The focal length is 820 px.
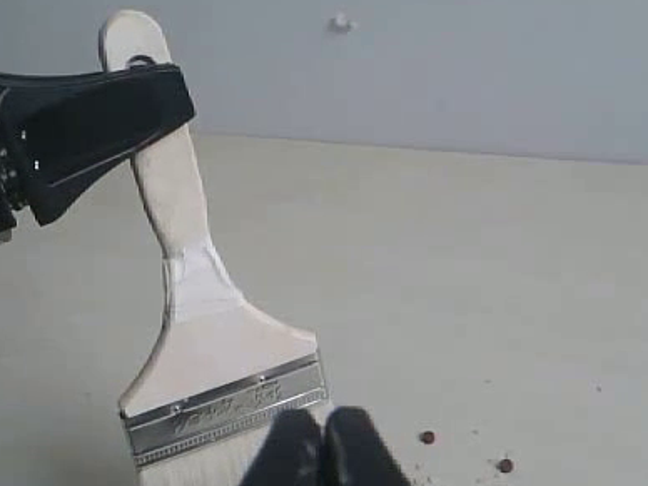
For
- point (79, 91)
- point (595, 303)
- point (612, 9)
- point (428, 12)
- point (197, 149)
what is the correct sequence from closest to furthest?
point (79, 91), point (595, 303), point (612, 9), point (428, 12), point (197, 149)

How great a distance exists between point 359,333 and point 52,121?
1.012ft

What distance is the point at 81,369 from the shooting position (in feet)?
1.992

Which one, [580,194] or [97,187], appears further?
[97,187]

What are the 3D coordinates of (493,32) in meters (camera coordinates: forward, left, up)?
(0.666, -0.137, 0.170)

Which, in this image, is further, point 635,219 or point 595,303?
point 635,219

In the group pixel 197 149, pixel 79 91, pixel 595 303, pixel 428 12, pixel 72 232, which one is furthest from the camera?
pixel 197 149

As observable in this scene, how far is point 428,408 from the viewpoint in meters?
0.517

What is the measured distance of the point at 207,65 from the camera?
0.811 m

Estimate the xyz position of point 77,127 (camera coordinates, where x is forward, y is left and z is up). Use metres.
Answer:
(0.331, 0.099, 0.046)

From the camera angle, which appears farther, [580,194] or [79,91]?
[580,194]

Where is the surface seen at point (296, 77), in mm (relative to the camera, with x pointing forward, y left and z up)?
(777, 26, 156)

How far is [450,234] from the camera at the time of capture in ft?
2.140

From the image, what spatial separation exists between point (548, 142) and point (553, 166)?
0.021m

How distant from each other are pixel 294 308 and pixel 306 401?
239 millimetres

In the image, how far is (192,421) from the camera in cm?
36.7

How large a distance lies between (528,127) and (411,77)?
0.110 m

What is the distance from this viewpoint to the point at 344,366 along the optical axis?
56.0 cm

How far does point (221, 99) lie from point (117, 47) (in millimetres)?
486

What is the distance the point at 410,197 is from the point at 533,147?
0.117 meters

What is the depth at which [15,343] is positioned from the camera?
64.7cm

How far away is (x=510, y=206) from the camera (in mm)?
667

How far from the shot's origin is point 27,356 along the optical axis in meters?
0.631
